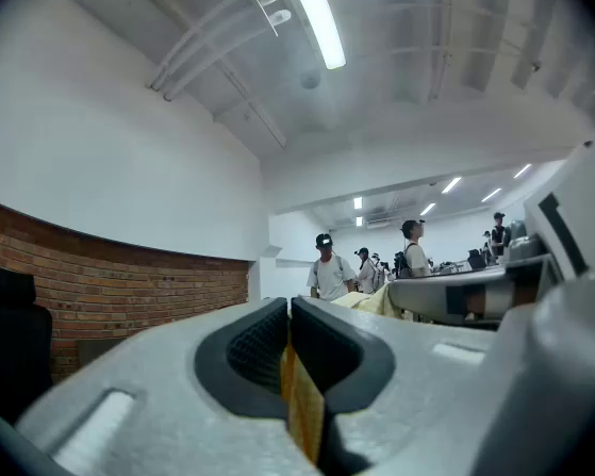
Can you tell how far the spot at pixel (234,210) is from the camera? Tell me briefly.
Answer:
Roughly 1.86 meters from the viewpoint.
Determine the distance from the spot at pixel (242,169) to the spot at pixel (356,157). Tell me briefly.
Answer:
Best guess: 1.59 meters.
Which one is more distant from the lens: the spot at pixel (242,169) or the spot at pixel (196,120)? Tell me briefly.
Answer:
Farther: the spot at pixel (242,169)
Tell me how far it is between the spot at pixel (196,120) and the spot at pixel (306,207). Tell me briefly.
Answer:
Just about 1.77 meters.
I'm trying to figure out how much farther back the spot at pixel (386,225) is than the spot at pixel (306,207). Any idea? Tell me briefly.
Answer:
About 4.04 meters further away.
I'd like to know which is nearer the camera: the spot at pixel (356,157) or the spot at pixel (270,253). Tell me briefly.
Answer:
Should be the spot at pixel (356,157).
